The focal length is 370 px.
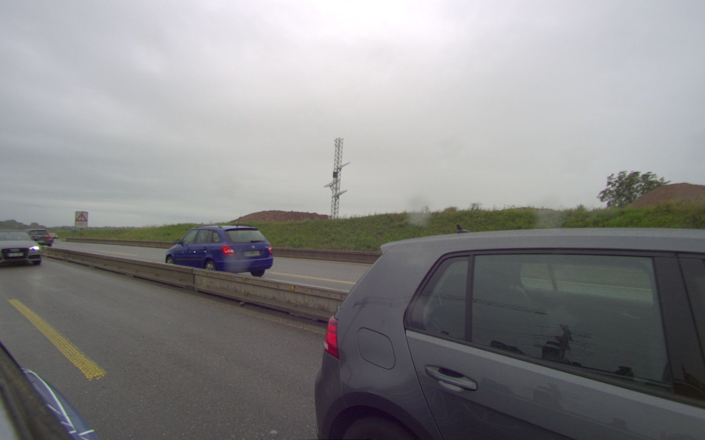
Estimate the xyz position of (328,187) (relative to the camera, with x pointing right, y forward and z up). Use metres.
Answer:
(-2.23, 43.63, 3.59)

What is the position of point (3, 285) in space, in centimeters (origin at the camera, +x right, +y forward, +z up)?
(-884, 944, -167)

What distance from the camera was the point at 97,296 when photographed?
7699mm

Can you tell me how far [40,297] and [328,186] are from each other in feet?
120

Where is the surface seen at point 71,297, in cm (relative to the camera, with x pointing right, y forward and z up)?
(-573, 761, -160)

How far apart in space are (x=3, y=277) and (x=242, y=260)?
27.9 feet

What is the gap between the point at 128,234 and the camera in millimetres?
54252

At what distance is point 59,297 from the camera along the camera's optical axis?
24.9ft

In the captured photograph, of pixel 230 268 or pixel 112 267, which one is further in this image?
pixel 112 267

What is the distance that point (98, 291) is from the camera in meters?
8.45

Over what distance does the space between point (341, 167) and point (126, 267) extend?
3381 cm

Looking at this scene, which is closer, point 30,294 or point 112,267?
point 30,294

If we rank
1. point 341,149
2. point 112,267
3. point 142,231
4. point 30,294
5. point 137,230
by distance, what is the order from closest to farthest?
point 30,294 → point 112,267 → point 341,149 → point 142,231 → point 137,230

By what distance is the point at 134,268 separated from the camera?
11.2 m

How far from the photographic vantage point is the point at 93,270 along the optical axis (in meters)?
13.2

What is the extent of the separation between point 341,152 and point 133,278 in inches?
1371

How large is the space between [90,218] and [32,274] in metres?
40.7

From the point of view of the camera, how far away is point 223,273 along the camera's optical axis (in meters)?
9.12

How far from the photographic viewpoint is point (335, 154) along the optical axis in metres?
43.8

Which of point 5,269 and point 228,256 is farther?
point 5,269

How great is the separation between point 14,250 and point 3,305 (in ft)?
32.5

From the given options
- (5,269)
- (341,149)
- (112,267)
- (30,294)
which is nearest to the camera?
(30,294)

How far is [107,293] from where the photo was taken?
27.0ft
